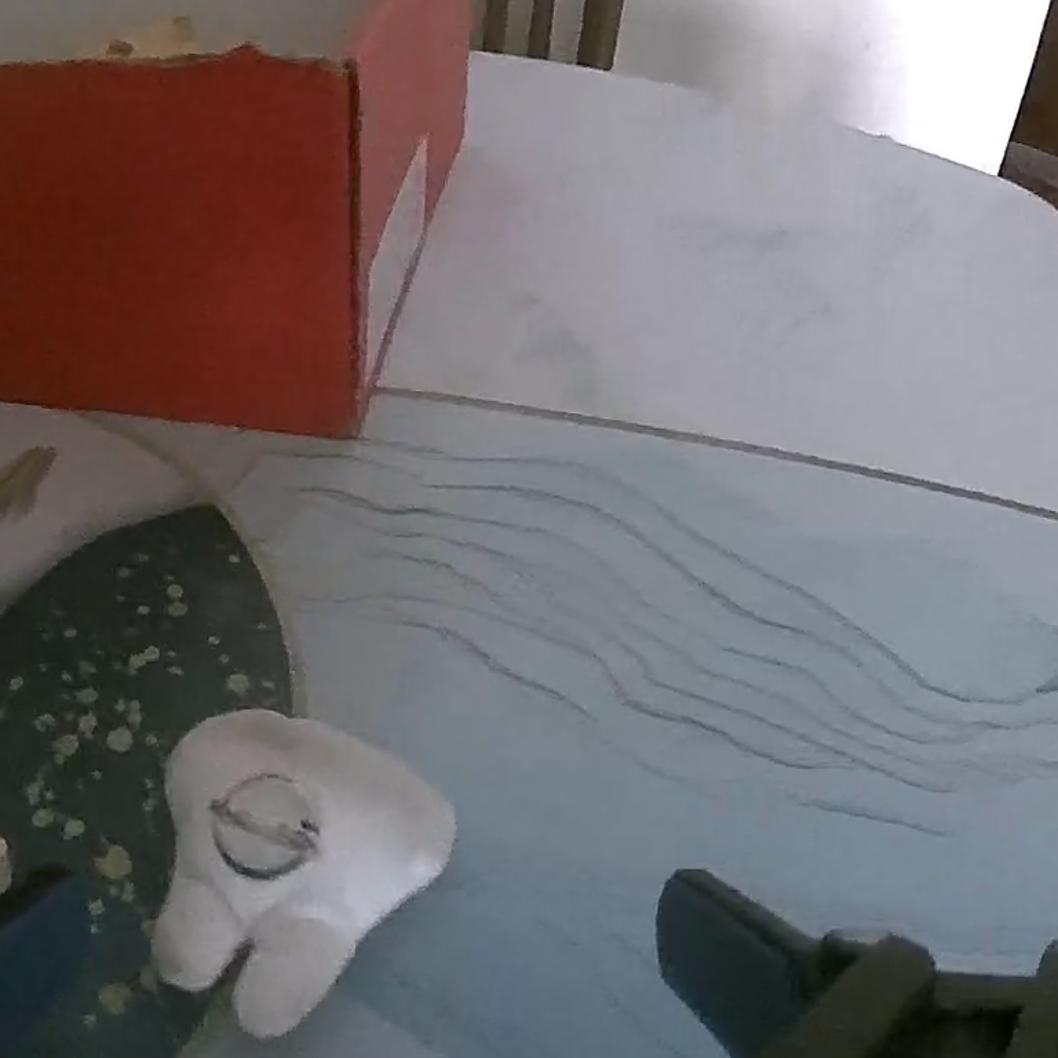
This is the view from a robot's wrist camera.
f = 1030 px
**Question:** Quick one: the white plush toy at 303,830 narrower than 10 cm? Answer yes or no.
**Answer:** yes

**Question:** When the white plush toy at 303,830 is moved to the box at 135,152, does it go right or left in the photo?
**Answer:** left

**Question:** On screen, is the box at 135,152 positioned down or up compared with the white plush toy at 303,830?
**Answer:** up

